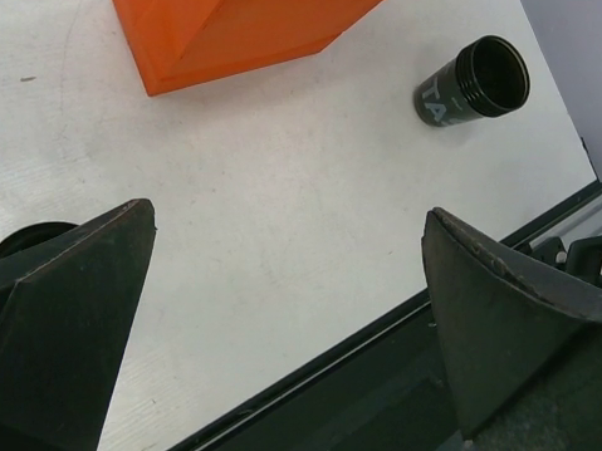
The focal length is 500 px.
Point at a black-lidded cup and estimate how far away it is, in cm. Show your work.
Pixel: (499, 89)
Edges: (422, 119), (522, 60)
Size in pixels = √((522 - 422)² + (119 - 60)²) = 116 px
Physical size ≈ 13.2 cm
Depth = focal length · physical size / size in pixels = 500 · 13.2 / 116 = 56.9 cm
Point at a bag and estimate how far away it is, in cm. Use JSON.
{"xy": [209, 8], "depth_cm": 30.8}
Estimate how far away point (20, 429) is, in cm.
8.2
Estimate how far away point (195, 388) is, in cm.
44.1
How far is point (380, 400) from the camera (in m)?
0.521
